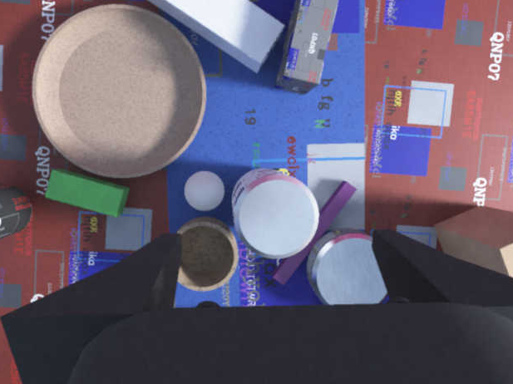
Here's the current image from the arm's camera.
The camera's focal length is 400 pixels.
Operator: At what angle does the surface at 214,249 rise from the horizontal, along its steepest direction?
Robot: around 0 deg
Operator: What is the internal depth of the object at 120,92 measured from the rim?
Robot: around 1.5 centimetres
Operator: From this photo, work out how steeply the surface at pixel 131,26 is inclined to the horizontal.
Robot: around 24 deg
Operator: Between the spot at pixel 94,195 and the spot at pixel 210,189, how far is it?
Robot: around 11.6 centimetres
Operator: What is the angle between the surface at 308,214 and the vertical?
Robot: around 90 deg
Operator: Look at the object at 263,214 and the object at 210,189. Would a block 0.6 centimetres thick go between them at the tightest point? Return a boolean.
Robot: true
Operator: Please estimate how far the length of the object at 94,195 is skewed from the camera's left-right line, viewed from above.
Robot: around 17 deg
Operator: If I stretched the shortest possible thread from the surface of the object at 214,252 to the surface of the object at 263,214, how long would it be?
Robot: around 1.2 centimetres
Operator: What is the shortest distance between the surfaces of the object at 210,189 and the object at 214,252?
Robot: around 0.7 centimetres
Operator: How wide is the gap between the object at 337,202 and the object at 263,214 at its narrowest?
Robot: around 2.4 centimetres
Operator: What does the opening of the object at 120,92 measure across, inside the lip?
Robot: around 16.0 centimetres
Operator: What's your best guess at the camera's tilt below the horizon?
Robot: around 83 deg
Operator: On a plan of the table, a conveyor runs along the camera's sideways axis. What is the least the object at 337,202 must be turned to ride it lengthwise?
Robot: around 53 deg
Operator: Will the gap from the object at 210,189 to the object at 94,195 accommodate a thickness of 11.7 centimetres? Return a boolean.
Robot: false
